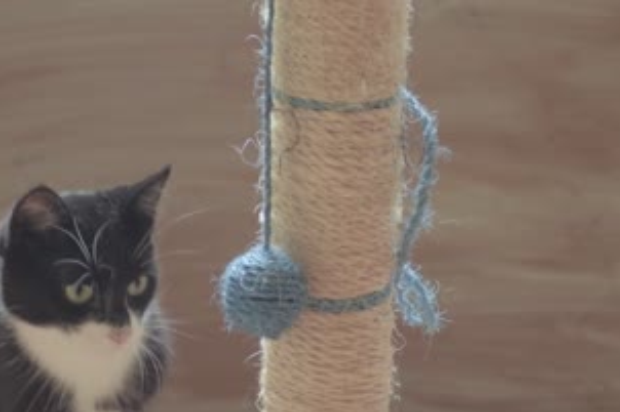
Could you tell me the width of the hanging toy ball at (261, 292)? 6 cm.
